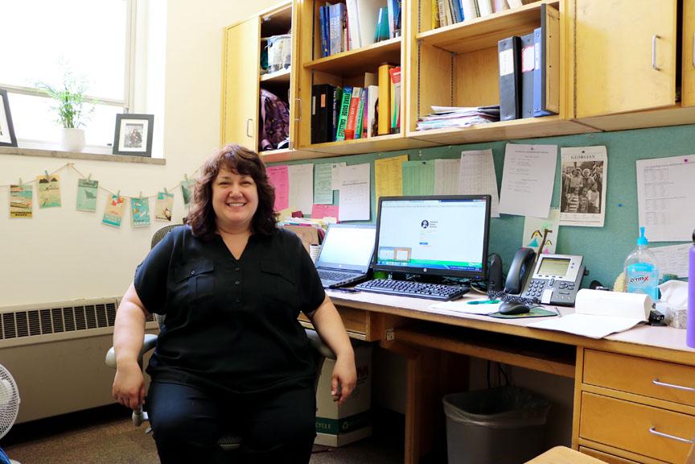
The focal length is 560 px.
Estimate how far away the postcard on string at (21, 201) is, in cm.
242.6
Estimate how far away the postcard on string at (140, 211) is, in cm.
278.1
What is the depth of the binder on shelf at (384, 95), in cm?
221.1
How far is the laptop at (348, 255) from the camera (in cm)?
240.6
